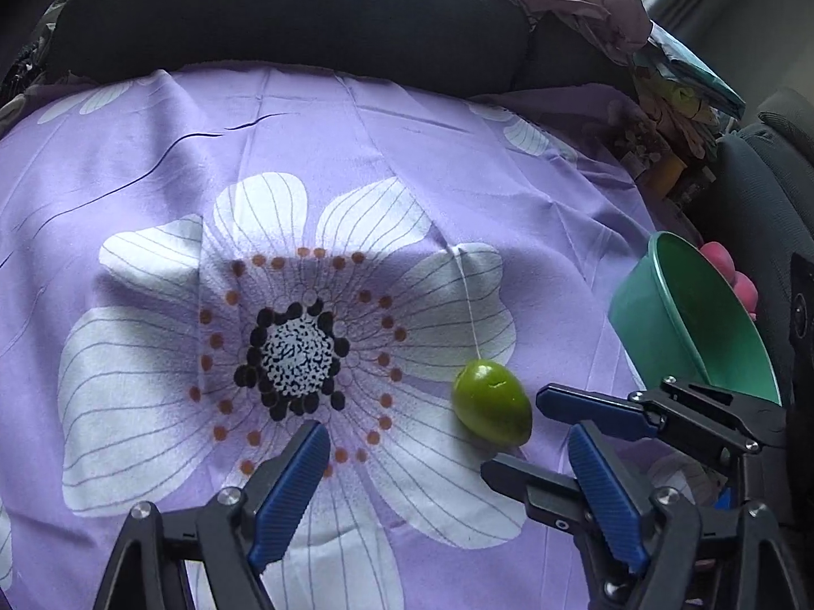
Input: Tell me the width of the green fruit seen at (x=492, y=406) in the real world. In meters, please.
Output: roughly 0.031 meters
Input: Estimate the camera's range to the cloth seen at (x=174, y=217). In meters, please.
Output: roughly 0.132 meters
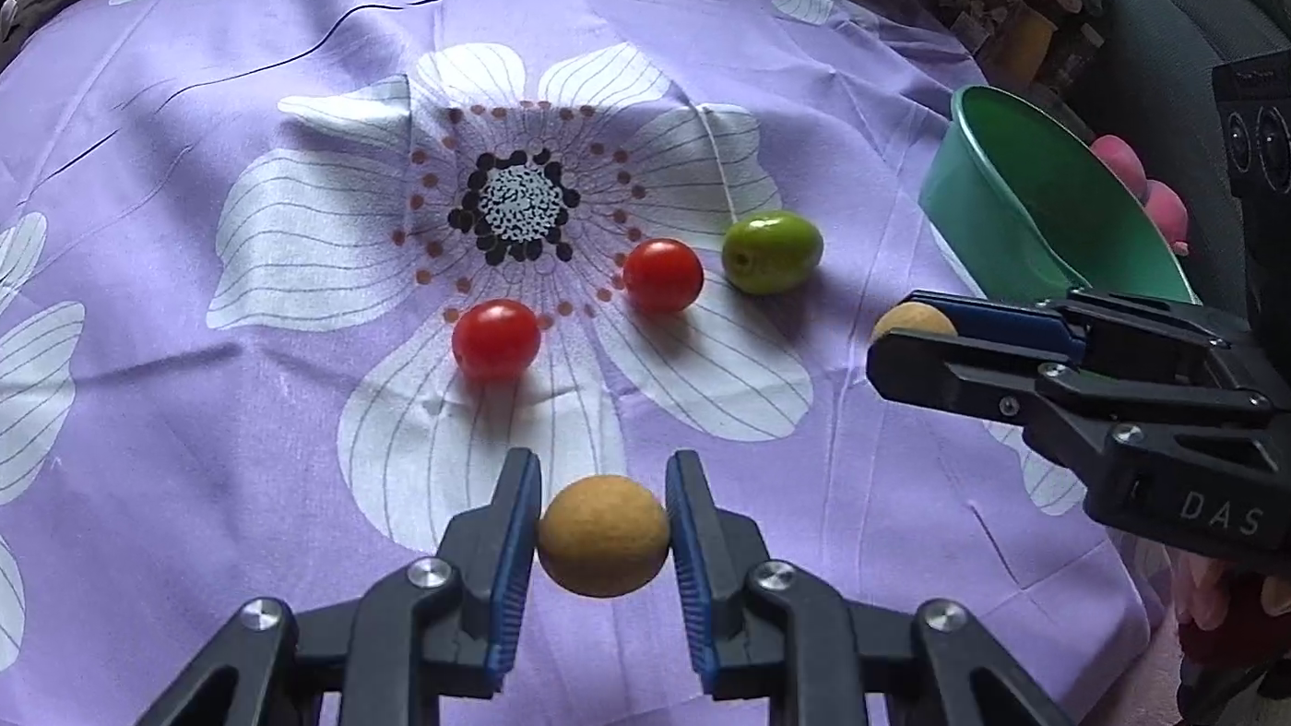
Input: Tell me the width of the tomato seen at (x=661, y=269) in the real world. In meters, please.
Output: roughly 0.029 meters
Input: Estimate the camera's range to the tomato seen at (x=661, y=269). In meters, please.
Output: roughly 0.195 meters
